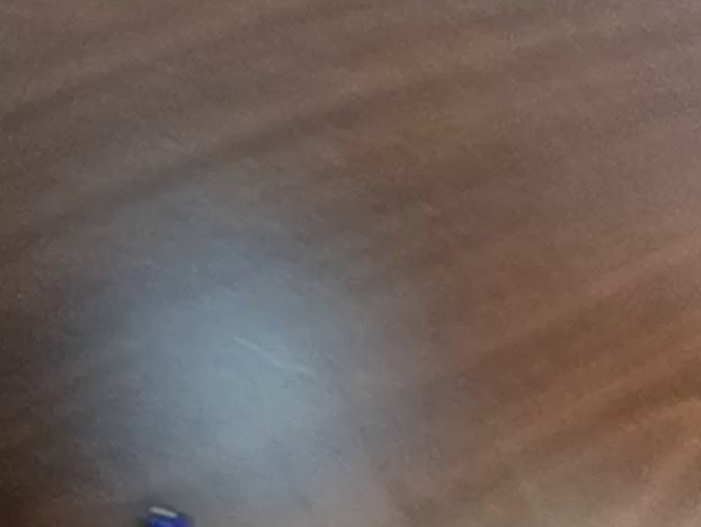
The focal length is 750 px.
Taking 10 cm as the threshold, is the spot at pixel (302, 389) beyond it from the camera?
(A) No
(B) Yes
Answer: B
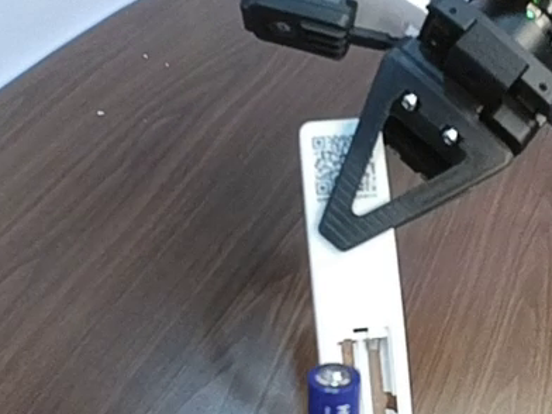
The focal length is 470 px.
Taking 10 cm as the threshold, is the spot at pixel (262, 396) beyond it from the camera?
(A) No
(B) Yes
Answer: B
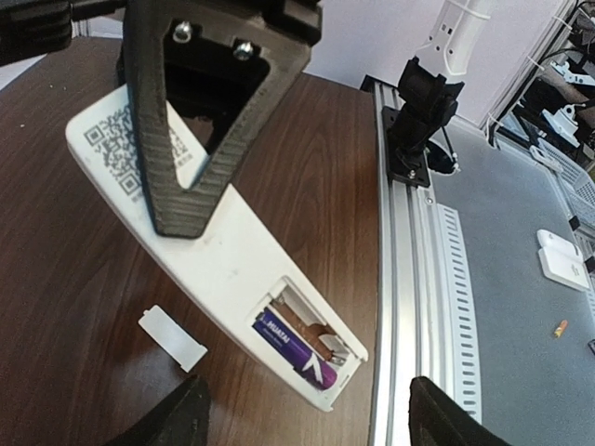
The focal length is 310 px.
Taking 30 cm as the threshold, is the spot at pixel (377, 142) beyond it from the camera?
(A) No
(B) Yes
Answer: B
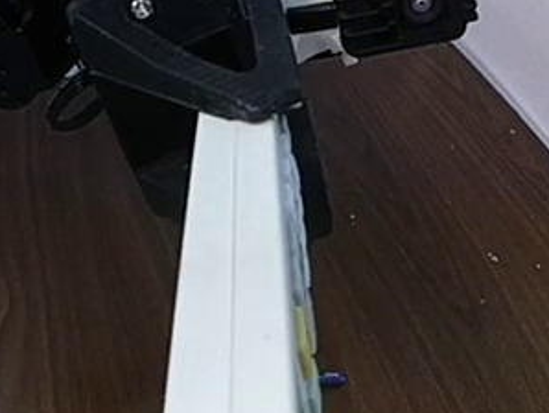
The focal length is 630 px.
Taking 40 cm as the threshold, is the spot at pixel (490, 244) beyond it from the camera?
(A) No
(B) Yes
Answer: B
